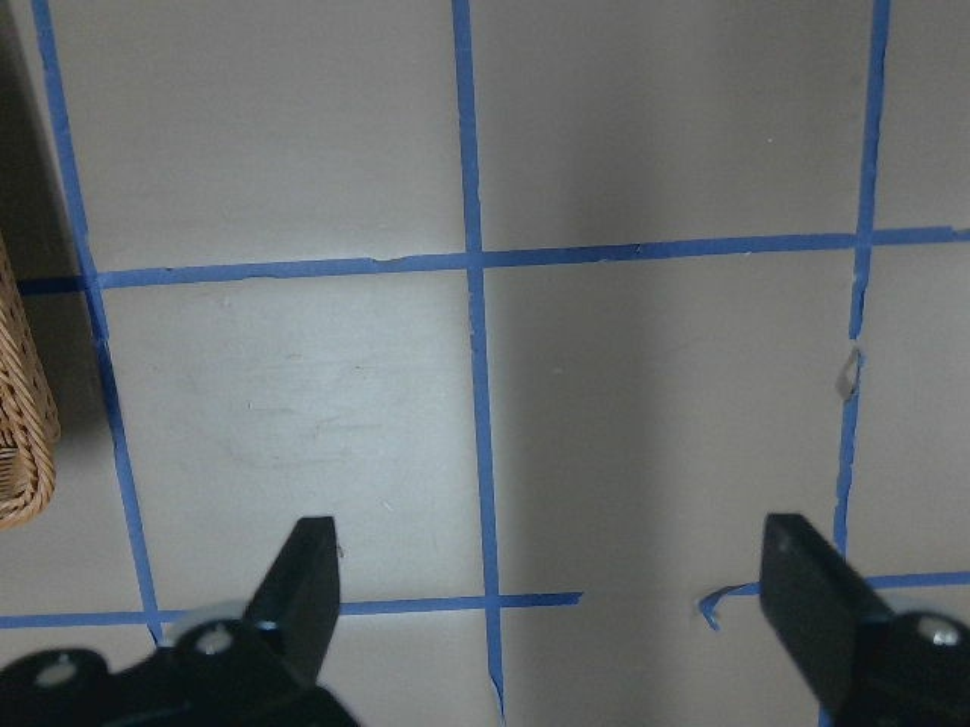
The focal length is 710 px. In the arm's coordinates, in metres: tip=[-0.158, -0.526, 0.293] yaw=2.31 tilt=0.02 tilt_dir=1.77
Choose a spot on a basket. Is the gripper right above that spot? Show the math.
Basket: pixel (28, 412)
Where the gripper would land: (516, 322)
Gap right in the image ≈ -0.276 m
Gap up in the image ≈ -0.035 m
Image right, in the arm's axes = (cos(yaw), sin(yaw)) = (cos(2.31), sin(2.31)) = (-0.674, 0.739)
Image up, in the arm's axes = (-sin(yaw), cos(yaw)) = (-0.739, -0.674)
Move = gap right · image right + gap up · image up = -0.276 · (-0.674, 0.739) + (-0.035) · (-0.739, -0.674) = (0.212, -0.180) m
New position = tip + move = (-0.158, -0.526) + (0.212, -0.180) = (0.054, -0.706) m
Distance to move = √(0.212² + (-0.180)²) = 0.278 m
Lined up (within 0.02 m)? 0.278 ≥ 0.02, so no
